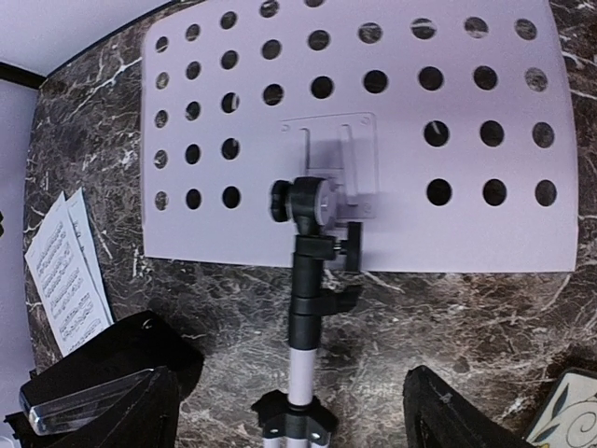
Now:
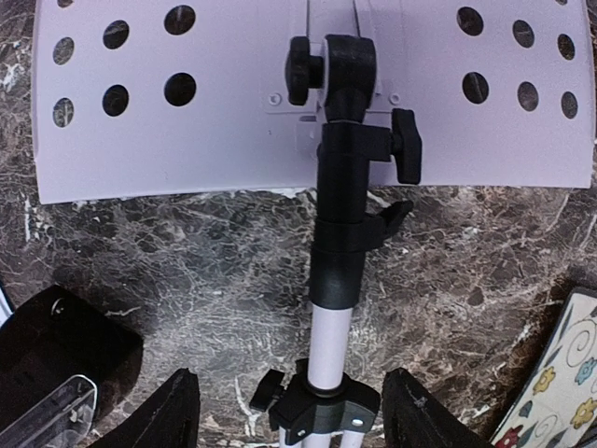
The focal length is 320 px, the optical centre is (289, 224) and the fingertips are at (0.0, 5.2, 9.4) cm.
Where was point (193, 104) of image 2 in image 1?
[239, 208]
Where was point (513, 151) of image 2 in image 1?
[477, 243]
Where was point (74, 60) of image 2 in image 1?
[167, 167]
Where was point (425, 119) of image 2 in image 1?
[392, 222]
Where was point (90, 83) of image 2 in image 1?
[177, 184]
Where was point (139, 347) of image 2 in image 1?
[200, 362]
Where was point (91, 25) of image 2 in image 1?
[177, 144]
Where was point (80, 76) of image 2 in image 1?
[171, 178]
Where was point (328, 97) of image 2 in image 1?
[294, 220]
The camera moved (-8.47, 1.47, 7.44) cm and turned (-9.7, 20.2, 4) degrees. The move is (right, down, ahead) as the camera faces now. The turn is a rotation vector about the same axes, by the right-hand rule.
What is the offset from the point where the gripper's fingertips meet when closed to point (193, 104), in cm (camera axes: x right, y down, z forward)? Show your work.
Match in image 1: (239, 208)
Lens distortion: too large to triangulate
Depth: about 16.2 cm
Right of the camera: about -5.3 cm
Down from the camera: about -6.6 cm
Offset = (right, down, depth) - fingertips = (-5.3, -6.6, 16.2) - (0.0, 5.2, 9.4) = (-5.3, -11.8, 6.8) cm
Between the fingers? no
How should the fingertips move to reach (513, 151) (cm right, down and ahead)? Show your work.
Match in image 1: (477, 243)
Lens distortion: too large to triangulate
Depth: about 16.5 cm
Right of the camera: about 14.2 cm
Down from the camera: about -4.6 cm
Offset = (right, down, depth) - fingertips = (14.2, -4.6, 16.5) - (0.0, 5.2, 9.4) = (14.2, -9.8, 7.1) cm
Between the fingers? no
